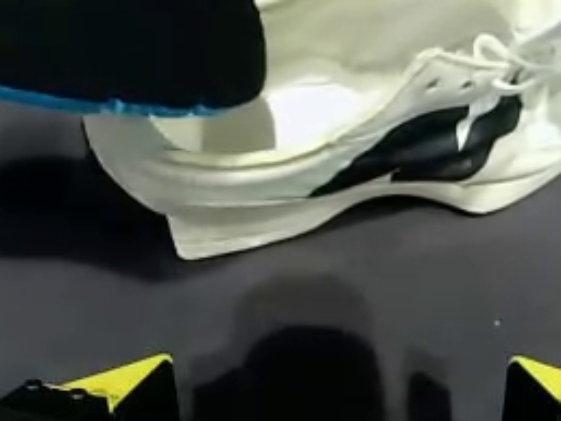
<question>Camera-to-pixel (546, 149) range? Use a full sentence.</question>
<answer>Pixel (546, 149) sits 194 mm from the camera.</answer>
<question>Quick one: depth of pixel (415, 361)? Use a full sentence.</question>
<answer>Pixel (415, 361) is at a depth of 214 mm.</answer>
<question>Less than 200 mm between the lens and pixel (81, 158)?</question>
<answer>no</answer>
<question>How far does the camera sit from pixel (524, 262)? Use a full sentence.</question>
<answer>The camera is separated from pixel (524, 262) by 221 mm.</answer>
<question>Tell me how far into the scene pixel (88, 35) sits, measured from the camera. Use a full sentence.</question>
<answer>From where the picture was taken, pixel (88, 35) is about 95 mm away.</answer>
<question>Estimate, in the real 3D scene, the distance from pixel (524, 262) to pixel (77, 18). Use a full sentence.</question>
<answer>Pixel (524, 262) and pixel (77, 18) sit about 231 mm from each other.</answer>
<question>Give an estimate of the distance between pixel (210, 376) and pixel (88, 35). Use a full sentence.</question>
<answer>The distance separating pixel (210, 376) and pixel (88, 35) is roughly 175 mm.</answer>
<question>Say which is more distant from the camera: pixel (77, 18) or pixel (210, 376). Use a full sentence.</question>
<answer>Measured from the camera, the farther of pixel (77, 18) and pixel (210, 376) is pixel (210, 376).</answer>
